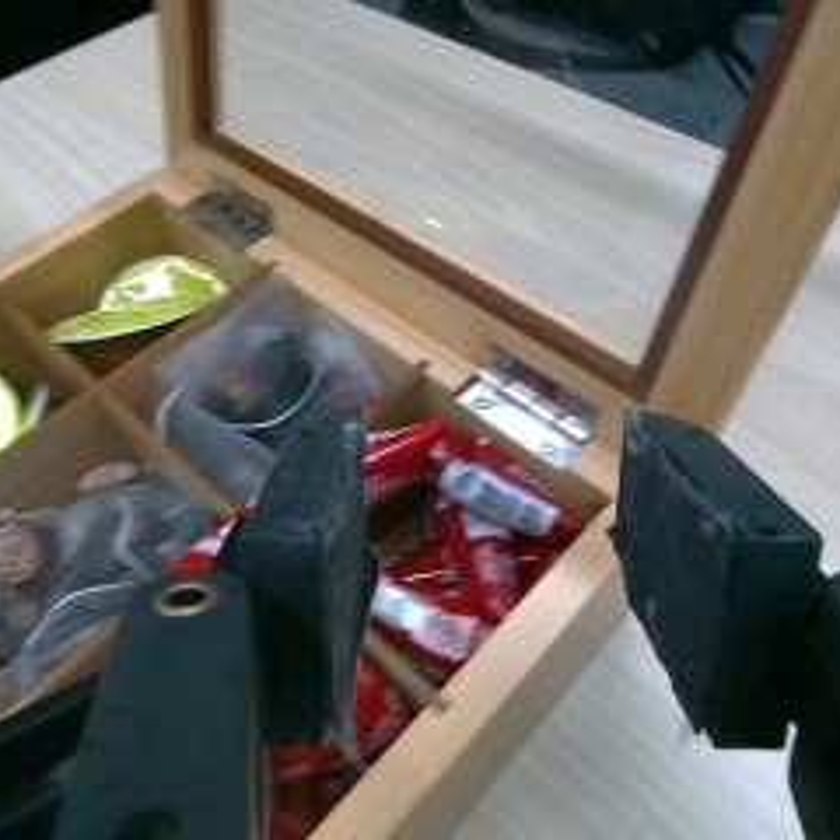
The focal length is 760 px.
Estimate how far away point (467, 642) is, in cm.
19.1
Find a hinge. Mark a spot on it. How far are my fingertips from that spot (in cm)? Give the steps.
Where the fingertips would meet: at (485, 463), depth ≈ 11.2 cm
Hinge: at (516, 397), depth ≈ 21.5 cm
Forward = object depth - fingertip depth = 21.5 - 11.2 = 10.3 cm
Right of the fingertips ≈ 1.7 cm
Down from the fingertips ≈ -1.3 cm
Straight-line distance = sqrt(forward^2 + right^2 + down^2) = sqrt(10.3^2 + 1.7^2 + (-1.3)^2) = 10.5 cm
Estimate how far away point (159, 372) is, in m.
0.222
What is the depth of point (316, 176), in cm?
26.1
